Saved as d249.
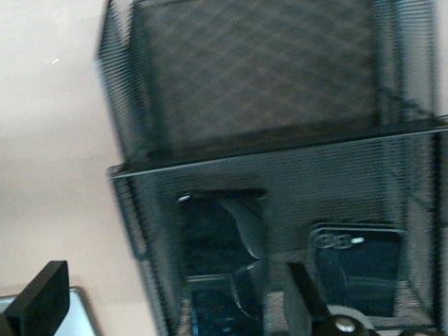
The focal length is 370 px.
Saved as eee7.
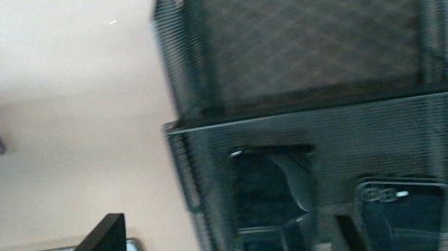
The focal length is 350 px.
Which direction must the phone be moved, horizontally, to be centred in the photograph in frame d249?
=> Left.
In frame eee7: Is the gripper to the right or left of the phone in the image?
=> Left.
